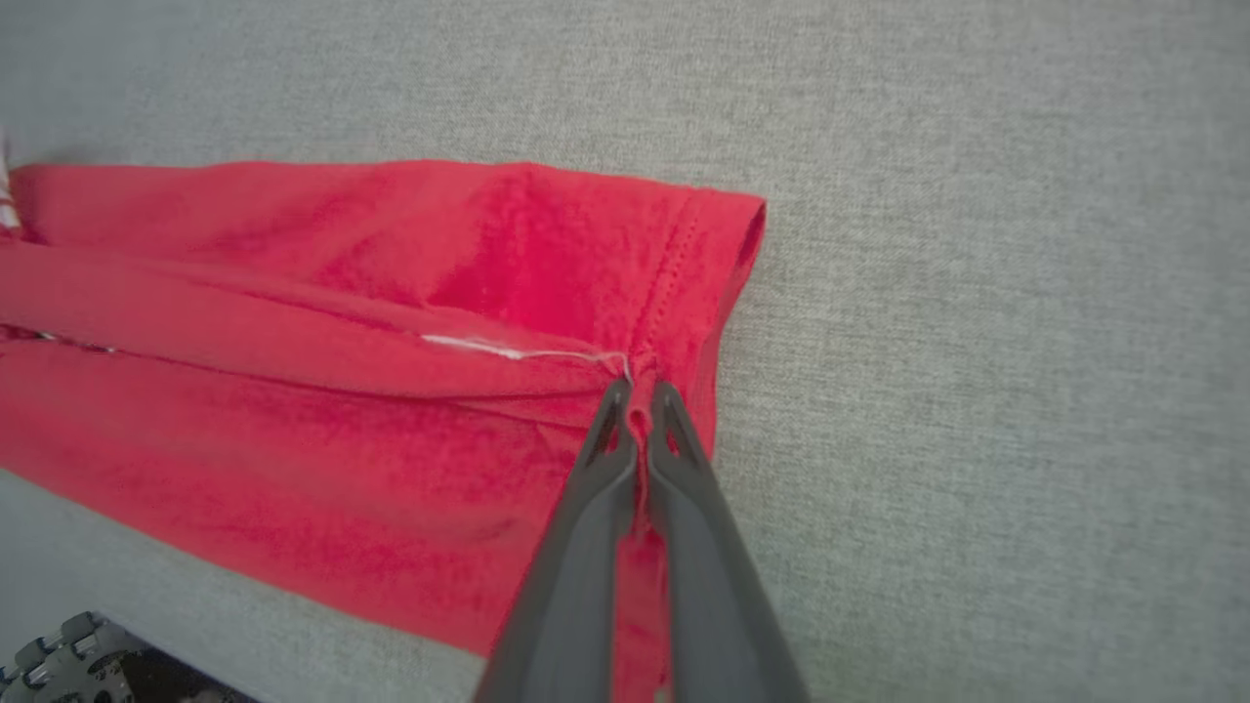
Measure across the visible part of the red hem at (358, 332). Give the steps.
Actual size ≈ 13.1 cm
Edge pixels: (303, 595), (395, 162)
Size in the image = sqrt((395 - 303)^2 + (595 - 162)^2) = 443 px
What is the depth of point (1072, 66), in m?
0.124
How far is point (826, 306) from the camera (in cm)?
12.2
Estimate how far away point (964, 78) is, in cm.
12.9
